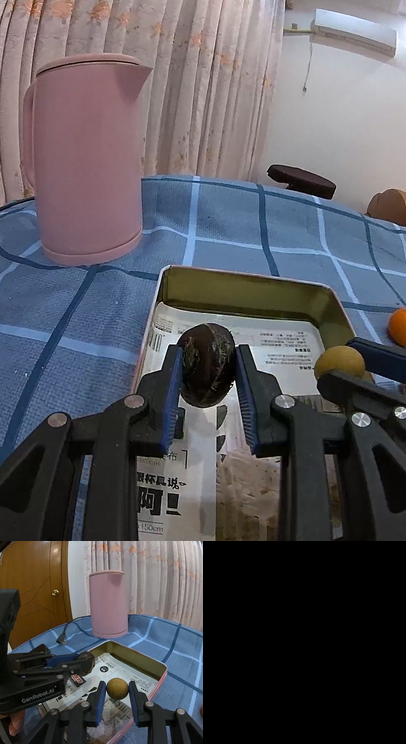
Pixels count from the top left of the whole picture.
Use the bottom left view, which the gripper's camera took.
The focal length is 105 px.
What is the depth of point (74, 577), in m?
0.699
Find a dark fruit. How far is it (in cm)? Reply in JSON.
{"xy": [91, 658], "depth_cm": 15.7}
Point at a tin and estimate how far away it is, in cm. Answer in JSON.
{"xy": [136, 659], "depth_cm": 22.2}
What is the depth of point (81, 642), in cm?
32.9
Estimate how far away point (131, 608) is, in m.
0.968
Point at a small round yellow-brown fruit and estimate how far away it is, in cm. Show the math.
Pixel: (117, 688)
Edge pixels: (117, 677), (117, 700)
Apparent size = 700 - 677 = 23 px
Physical size ≈ 2.6 cm
Distance from the camera = focal length * physical size / apparent size = 105 * 2.6 / 23 = 11.9 cm
